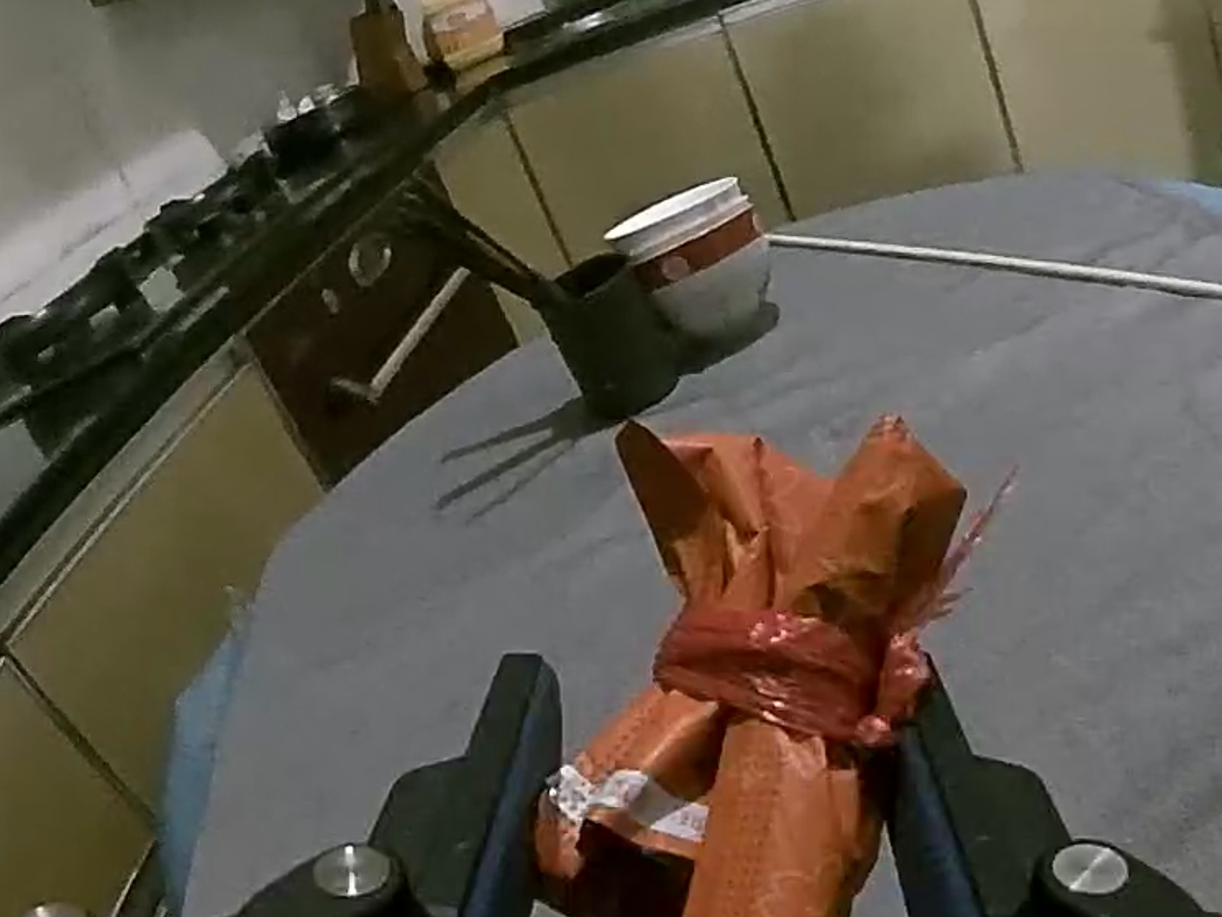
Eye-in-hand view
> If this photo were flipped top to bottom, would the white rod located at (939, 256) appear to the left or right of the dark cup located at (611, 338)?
right
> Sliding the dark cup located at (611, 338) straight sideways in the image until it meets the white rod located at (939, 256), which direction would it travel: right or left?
right
